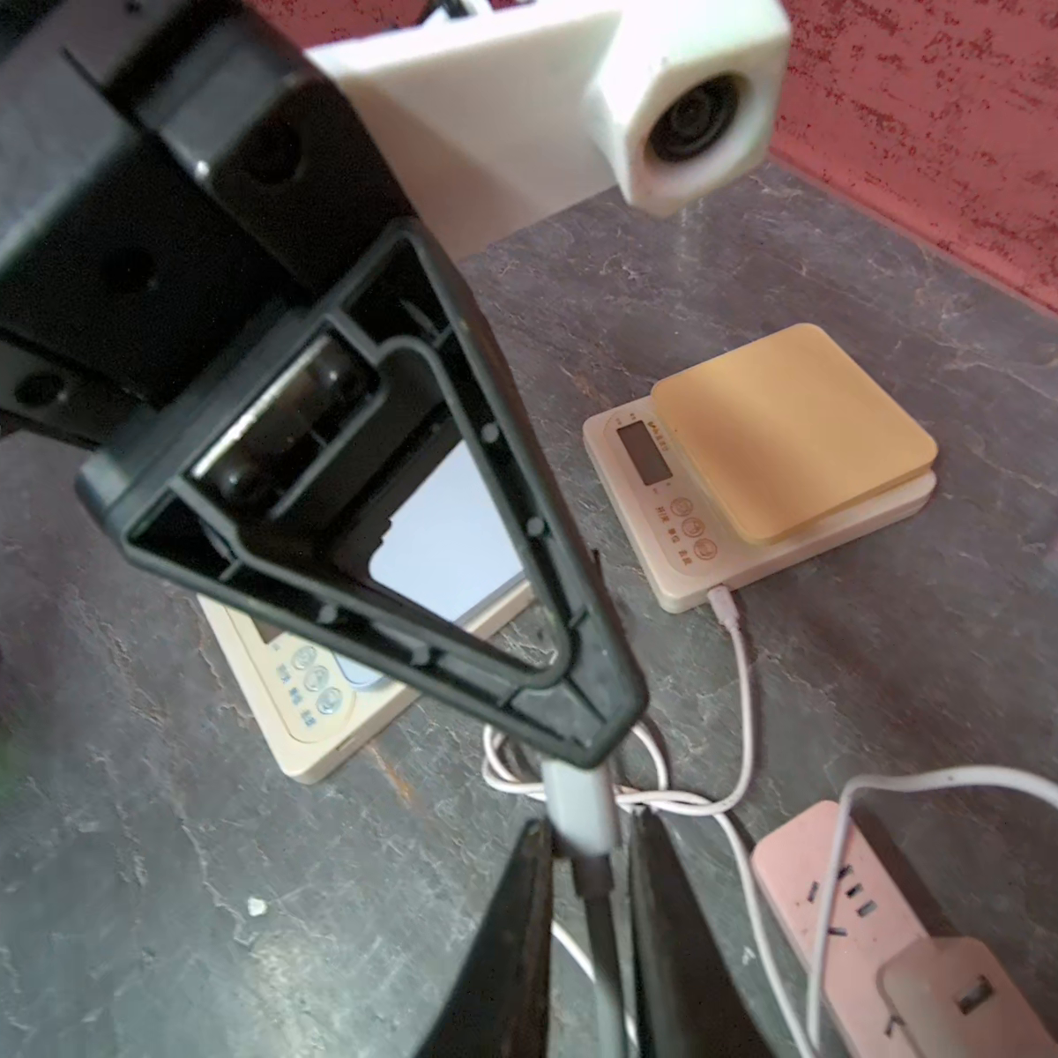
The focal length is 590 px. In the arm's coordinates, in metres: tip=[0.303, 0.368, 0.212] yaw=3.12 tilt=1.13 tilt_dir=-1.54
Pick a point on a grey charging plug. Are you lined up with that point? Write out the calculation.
Grey charging plug: at (577, 800)
Where the gripper would land if it went straight down: (585, 857)
Offset right in the picture ≈ 0.000 m
Offset up in the picture ≈ 0.006 m
Picture right, in the arm's axes = (cos(yaw), sin(yaw)) = (cos(3.12), sin(3.12)) = (-1.000, 0.022)
Picture up, in the arm's axes = (-sin(yaw), cos(yaw)) = (-0.022, -1.000)
Move = offset right · picture right + offset up · picture up = 0.000 · (-1.000, 0.022) + 0.006 · (-0.022, -1.000) = (0.000, -0.006) m
Target = tip + move = (0.303, 0.368) + (0.000, -0.006) = (0.303, 0.362) m
Distance to move = √(0.000² + (-0.006)²) = 0.006 m
Lined up (within 0.02 m)? 0.006 < 0.02, so yes
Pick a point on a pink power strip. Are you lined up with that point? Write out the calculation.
Pink power strip: at (846, 899)
Where the gripper would land if it went straight down: (585, 857)
Offset right in the picture ≈ 0.086 m
Offset up in the picture ≈ 0.016 m, after correcting for the viewing angle (in raw pixels, the point is below the landing spot)
Picture right, in the arm's axes = (cos(yaw), sin(yaw)) = (cos(3.12), sin(3.12)) = (-1.000, 0.022)
Picture up, in the arm's axes = (-sin(yaw), cos(yaw)) = (-0.022, -1.000)
Move = offset right · picture right + offset up · picture up = 0.086 · (-1.000, 0.022) + 0.016 · (-0.022, -1.000) = (-0.086, -0.014) m
Target = tip + move = (0.303, 0.368) + (-0.086, -0.014) = (0.217, 0.354) m
Distance to move = √((-0.086)² + (-0.014)²) = 0.087 m
Lined up (within 0.02 m)? 0.087 ≥ 0.02, so no
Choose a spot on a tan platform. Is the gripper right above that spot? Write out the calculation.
Tan platform: at (792, 430)
Where the gripper would land if it went straight down: (585, 857)
Offset right in the picture ≈ 0.105 m
Offset up in the picture ≈ 0.234 m
Picture right, in the arm's axes = (cos(yaw), sin(yaw)) = (cos(3.12), sin(3.12)) = (-1.000, 0.022)
Picture up, in the arm's axes = (-sin(yaw), cos(yaw)) = (-0.022, -1.000)
Move = offset right · picture right + offset up · picture up = 0.105 · (-1.000, 0.022) + 0.234 · (-0.022, -1.000) = (-0.110, -0.232) m
Target = tip + move = (0.303, 0.368) + (-0.110, -0.232) = (0.193, 0.136) m
Distance to move = √((-0.110)² + (-0.232)²) = 0.257 m
Lined up (within 0.02 m)? 0.257 ≥ 0.02, so no
